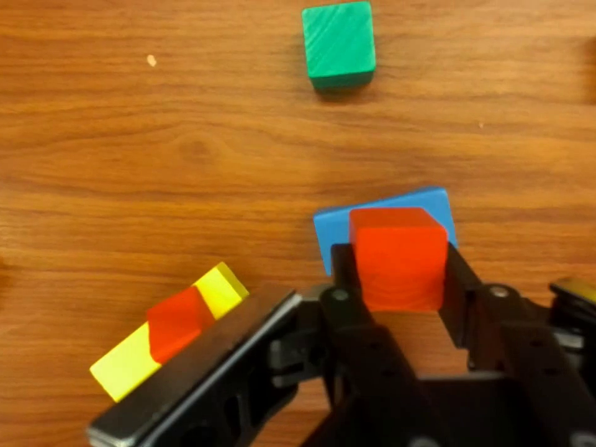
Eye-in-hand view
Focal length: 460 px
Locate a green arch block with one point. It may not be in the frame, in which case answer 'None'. None
How far from pixel (223, 105) is pixel (22, 123)? Measure in cm. Round it. approximately 11 cm
What distance separates the cube located at (400, 263) from the camera? Measure in cm. Round it. It may not be in the frame, in which case answer 'None'. approximately 15 cm
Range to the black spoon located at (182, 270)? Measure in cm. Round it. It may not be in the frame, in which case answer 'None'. None
